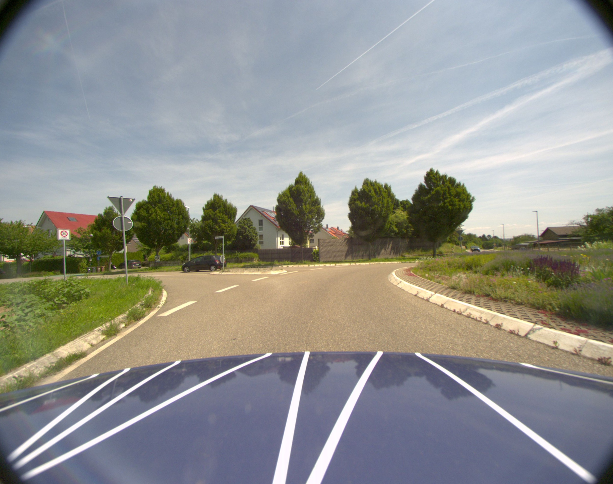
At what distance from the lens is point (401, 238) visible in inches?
1306

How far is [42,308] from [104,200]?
15.2 feet

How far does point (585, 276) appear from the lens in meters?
4.51

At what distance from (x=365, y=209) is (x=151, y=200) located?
2376 cm

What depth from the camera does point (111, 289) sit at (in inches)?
366

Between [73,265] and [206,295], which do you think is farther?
[73,265]

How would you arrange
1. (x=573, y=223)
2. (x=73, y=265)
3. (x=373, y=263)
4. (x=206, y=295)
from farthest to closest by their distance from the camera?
(x=573, y=223) → (x=73, y=265) → (x=373, y=263) → (x=206, y=295)

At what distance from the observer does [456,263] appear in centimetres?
1017

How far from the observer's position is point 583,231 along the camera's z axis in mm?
44698

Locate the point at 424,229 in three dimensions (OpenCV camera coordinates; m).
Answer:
(14.04, -1.83, 25.90)

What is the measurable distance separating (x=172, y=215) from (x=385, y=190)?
78.6 feet

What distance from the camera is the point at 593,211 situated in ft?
150

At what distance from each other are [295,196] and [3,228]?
37095mm

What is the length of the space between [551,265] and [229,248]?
31833 mm

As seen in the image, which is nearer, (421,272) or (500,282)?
(500,282)

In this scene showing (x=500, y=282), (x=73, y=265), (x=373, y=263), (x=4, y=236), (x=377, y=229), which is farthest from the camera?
(x=73, y=265)

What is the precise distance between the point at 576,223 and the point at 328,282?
7164 centimetres

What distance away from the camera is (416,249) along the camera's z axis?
1335 inches

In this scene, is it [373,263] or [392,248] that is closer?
[373,263]

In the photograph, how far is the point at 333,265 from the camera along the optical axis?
20650mm

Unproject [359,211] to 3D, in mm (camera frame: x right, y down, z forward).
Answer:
(5457, -3511, 22743)

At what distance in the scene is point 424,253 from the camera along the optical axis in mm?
32887

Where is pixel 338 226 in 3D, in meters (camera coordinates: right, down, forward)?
(9.56, -5.49, 66.16)
